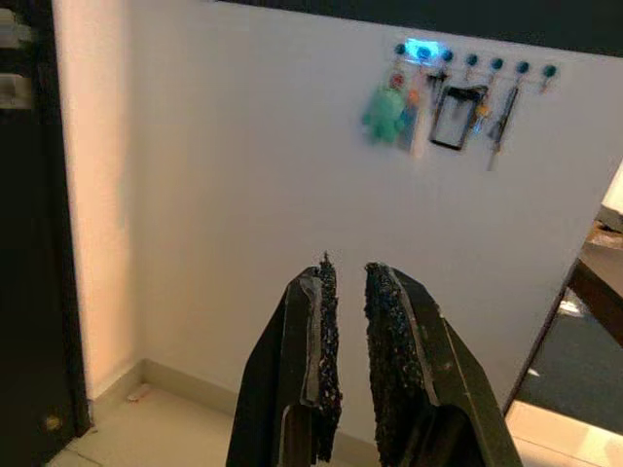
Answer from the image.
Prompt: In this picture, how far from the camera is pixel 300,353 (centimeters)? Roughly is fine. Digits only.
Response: 7

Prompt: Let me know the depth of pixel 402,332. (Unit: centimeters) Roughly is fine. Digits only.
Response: 8

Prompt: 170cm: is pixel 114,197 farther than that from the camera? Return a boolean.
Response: false

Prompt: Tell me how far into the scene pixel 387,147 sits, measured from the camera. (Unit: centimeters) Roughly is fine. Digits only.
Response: 67

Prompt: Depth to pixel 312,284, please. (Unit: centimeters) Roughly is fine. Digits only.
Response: 9

